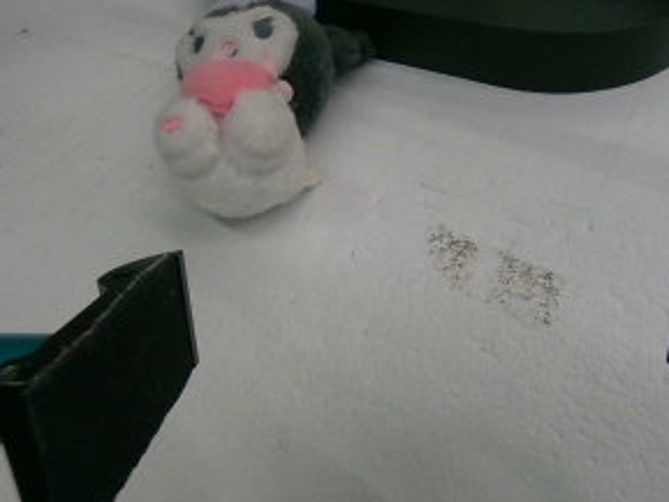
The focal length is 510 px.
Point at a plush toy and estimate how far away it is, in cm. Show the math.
Position in the image: (262, 58)
Opposite edges: (177, 66), (312, 121)
Apparent size = sqrt((312 - 177)^2 + (121 - 66)^2) = 146 px
Actual size ≈ 5.7 cm
Depth = focal length * actual size / apparent size = 510 * 5.7 / 146 = 19.9 cm
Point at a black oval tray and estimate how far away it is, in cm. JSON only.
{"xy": [526, 31], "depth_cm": 21.3}
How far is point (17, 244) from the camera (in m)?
0.21
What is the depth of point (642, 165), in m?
0.20
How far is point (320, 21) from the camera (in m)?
0.26
